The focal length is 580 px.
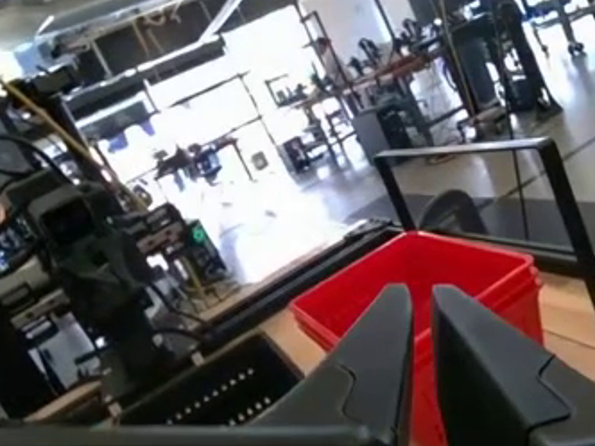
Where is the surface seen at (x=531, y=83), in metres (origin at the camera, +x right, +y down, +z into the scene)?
(1.734, -1.036, 4.107)

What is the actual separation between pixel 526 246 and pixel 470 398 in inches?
20.86

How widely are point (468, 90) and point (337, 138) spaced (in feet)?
3.94

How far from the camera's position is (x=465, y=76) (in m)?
4.20

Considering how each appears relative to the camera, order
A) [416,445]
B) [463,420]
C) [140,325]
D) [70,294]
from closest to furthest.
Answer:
[463,420] → [416,445] → [70,294] → [140,325]

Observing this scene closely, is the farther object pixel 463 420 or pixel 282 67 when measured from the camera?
pixel 282 67

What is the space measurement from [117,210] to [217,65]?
463.0 centimetres

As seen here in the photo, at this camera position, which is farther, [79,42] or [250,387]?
[79,42]

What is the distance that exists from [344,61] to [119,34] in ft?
6.32

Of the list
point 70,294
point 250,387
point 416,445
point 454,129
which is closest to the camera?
point 416,445

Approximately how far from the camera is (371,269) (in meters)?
0.44

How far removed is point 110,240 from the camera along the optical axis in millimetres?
588

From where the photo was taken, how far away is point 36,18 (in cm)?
468.4

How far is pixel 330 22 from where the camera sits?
16.554 ft

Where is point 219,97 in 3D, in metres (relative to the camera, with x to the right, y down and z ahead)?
(-0.641, -1.067, 5.041)

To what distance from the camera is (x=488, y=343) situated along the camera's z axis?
0.08 m

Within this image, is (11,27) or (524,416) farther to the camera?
(11,27)

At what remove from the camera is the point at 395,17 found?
493.1 cm

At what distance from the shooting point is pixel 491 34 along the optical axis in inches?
163.06

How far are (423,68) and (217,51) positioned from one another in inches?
69.85

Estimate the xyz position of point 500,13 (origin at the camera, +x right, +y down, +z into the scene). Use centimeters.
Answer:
(149.0, -153.6, 406.5)

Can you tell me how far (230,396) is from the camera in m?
0.41

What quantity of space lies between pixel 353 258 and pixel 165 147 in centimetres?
440.1
